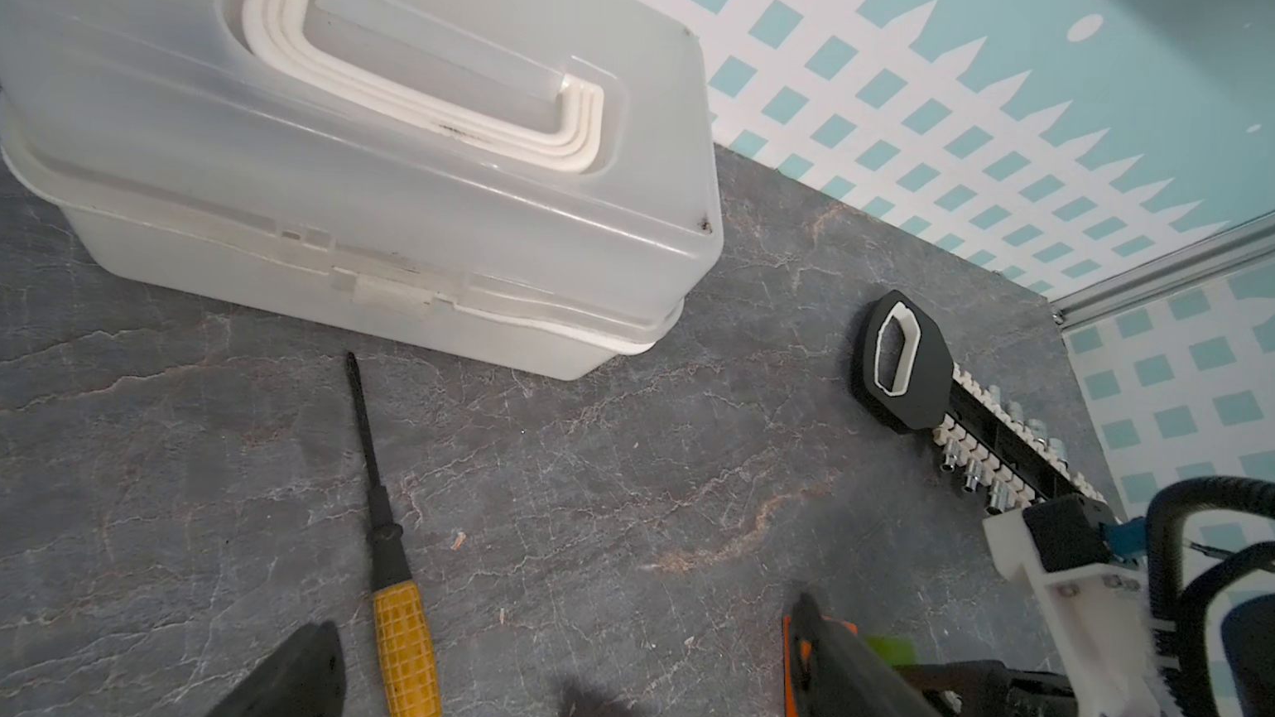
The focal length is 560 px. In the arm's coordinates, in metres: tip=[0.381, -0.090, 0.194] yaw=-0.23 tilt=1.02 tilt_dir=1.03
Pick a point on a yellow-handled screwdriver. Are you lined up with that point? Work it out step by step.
Yellow-handled screwdriver: at (404, 664)
Where the gripper would land, going straight down: (385, 660)
Gap right in the picture: about 0.007 m
Gap up in the picture: about -0.001 m
Picture right, in the arm's axes = (cos(yaw), sin(yaw)) = (cos(-0.23), sin(-0.23)) = (0.974, -0.228)
Picture up, in the arm's axes = (-sin(yaw), cos(yaw)) = (0.228, 0.974)
Move = gap right * picture right + gap up * picture up = 0.007 * (0.974, -0.228) + (-0.001) * (0.228, 0.974) = (0.007, -0.003) m
New position = tip + move = (0.381, -0.090) + (0.007, -0.003) = (0.388, -0.093) m
Distance to move = sqrt(0.007^2 + (-0.003)^2) = 0.008 m
Lined up (within 0.02 m)? 0.008 < 0.02, so yes
